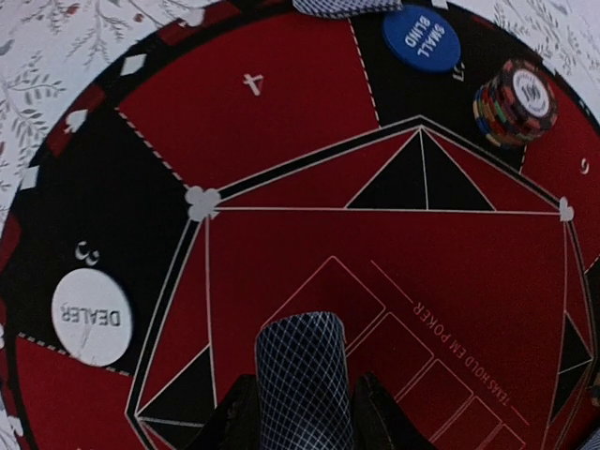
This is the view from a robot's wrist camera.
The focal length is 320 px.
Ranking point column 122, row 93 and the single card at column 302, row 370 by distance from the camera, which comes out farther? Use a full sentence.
Depth comparison of point column 122, row 93 and the single card at column 302, row 370: the farther is point column 122, row 93.
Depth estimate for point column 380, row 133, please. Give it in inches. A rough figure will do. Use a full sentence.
Point column 380, row 133 sits 6 in from the camera.
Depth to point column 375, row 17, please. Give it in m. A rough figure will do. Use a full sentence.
Measured from the camera, point column 375, row 17 is 0.15 m away.
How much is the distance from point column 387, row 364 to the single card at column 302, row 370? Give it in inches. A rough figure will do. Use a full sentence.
Measured in 3D, the distance from point column 387, row 364 to the single card at column 302, row 370 is 3 in.
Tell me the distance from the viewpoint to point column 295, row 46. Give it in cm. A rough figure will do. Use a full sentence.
The camera is separated from point column 295, row 46 by 15 cm.
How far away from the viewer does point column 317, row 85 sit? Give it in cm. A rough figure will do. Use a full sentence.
Point column 317, row 85 lies at roughly 14 cm from the camera.
